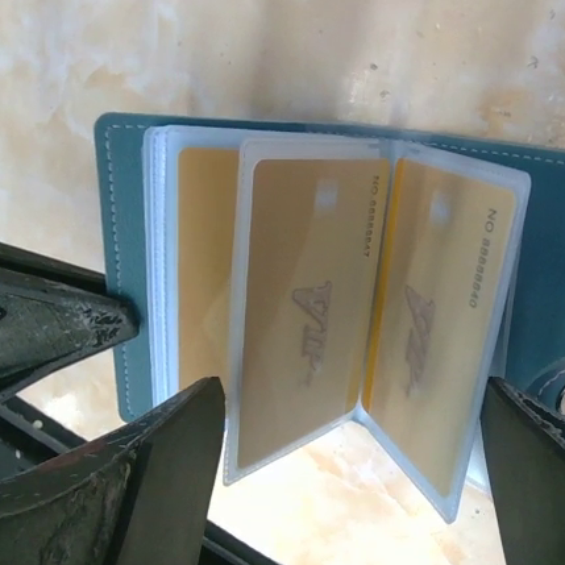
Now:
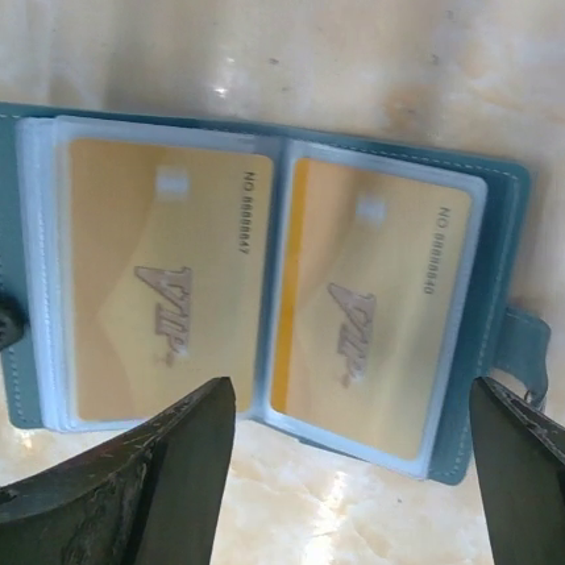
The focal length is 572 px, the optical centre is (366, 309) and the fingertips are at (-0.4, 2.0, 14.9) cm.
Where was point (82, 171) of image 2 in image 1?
[189, 181]
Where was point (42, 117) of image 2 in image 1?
[160, 126]
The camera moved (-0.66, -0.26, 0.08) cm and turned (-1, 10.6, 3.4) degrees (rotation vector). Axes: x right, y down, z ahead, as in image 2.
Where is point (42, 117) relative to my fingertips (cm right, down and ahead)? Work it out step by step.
Same point in image 1: (160, 126)
Lens distortion: small
With the camera's turn undone = (160, 126) rotated by (1, -10.6, -3.4) degrees = (16, 114)
Shift in x = 16 - 42 = -26 px
Pixels from centre = 16 - 366 = -350 px
Depth = (focal length * move right - pixels from centre * move ahead) / shift = (572 * (-0.66) - (-350) * 0.08) / (-26) = (-377.52 - (-28)) / (-26) = -349.52 / (-26) = 13.4 cm
Right of the camera = (x - centre x) * depth / focal length = (42 - 366) * 13.4 / 572 = -7.6 cm
Down from the camera = (y - centre y) * depth / focal length = (117 - 309) * 13.4 / 572 = -4.5 cm
Offset = (right, down, depth) - fingertips = (-7.6, -4.5, 13.4) - (-0.4, 2.0, 14.9) = (-7.2, -6.5, -1.5) cm
Is that point where the fingertips would close? no
